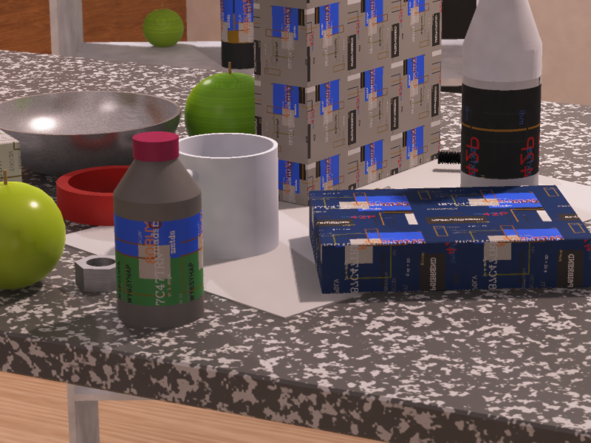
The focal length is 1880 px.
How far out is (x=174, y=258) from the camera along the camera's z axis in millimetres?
1217

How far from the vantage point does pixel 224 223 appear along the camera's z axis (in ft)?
4.46

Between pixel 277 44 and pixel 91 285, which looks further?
pixel 277 44

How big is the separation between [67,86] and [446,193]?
66.5 cm

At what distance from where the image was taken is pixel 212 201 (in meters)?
1.36

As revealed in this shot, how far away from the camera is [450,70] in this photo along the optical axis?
2.83 meters

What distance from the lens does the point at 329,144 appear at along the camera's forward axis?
4.953 ft

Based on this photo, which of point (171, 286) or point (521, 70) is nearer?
point (171, 286)

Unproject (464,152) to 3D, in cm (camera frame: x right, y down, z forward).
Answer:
(12.9, -5.3, 143.7)

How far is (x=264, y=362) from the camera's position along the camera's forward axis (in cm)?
116.5

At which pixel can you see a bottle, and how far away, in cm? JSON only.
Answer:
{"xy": [158, 237], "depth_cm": 121.0}

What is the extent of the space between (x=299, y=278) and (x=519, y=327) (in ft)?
0.58

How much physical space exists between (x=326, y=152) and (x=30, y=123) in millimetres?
313

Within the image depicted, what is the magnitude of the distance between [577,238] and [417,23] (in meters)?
0.36

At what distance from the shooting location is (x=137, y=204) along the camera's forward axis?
1.21 m

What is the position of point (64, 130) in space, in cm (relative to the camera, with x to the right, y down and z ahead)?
(-20.7, -8.2, 168.8)

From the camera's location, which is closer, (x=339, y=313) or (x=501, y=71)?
(x=339, y=313)

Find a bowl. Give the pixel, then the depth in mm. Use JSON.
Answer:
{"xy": [83, 119], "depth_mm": 1696}

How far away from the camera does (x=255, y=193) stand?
1.36 meters
